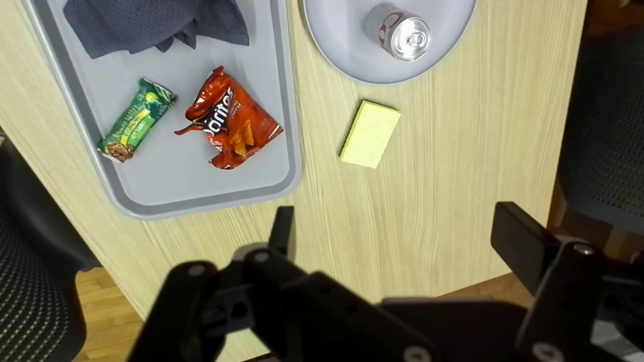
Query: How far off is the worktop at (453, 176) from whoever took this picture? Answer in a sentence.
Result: That's 731 mm.
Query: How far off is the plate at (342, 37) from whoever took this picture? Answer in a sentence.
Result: That's 542 mm.
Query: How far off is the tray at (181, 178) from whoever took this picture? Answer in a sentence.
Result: That's 596 mm.
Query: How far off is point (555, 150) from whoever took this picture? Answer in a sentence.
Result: That's 760 mm.
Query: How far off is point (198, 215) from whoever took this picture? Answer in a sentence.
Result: That's 642 mm.
